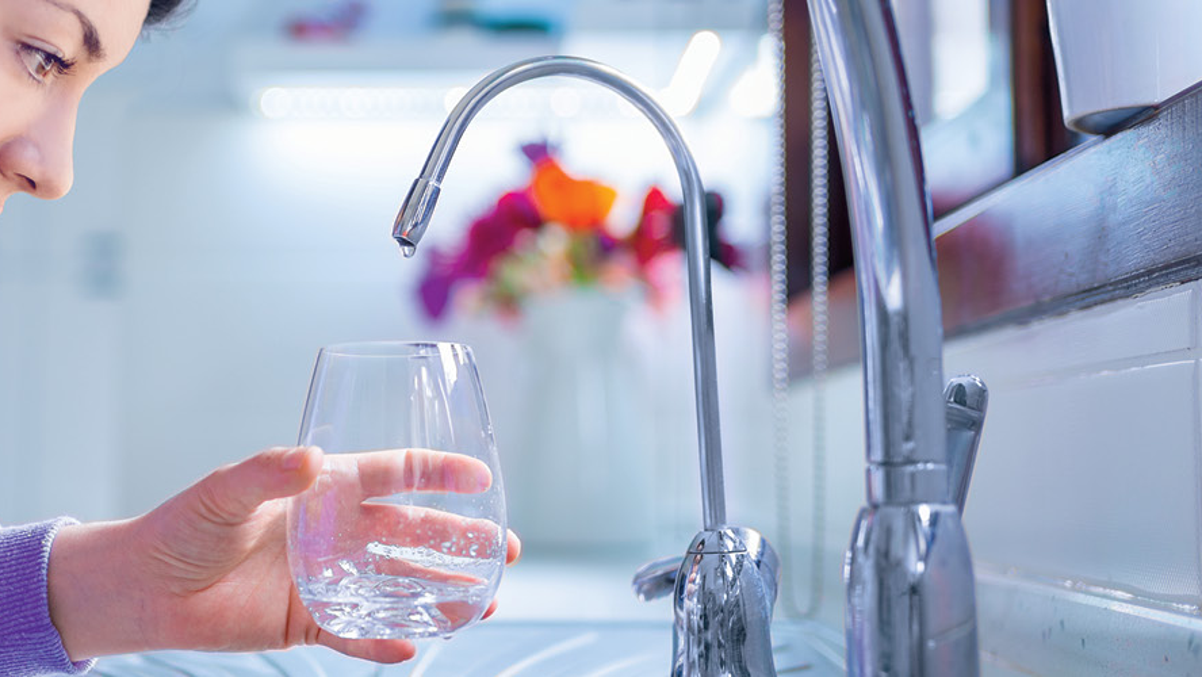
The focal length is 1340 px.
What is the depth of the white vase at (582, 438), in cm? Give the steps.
Edges: (582, 289), (582, 554)
Real span ~ 33.2 cm
Span in pixels = 554 - 289 = 265 px
Distance from the camera = focal length * real span / span in pixels = 1340 * 33.2 / 265 = 167.9 cm
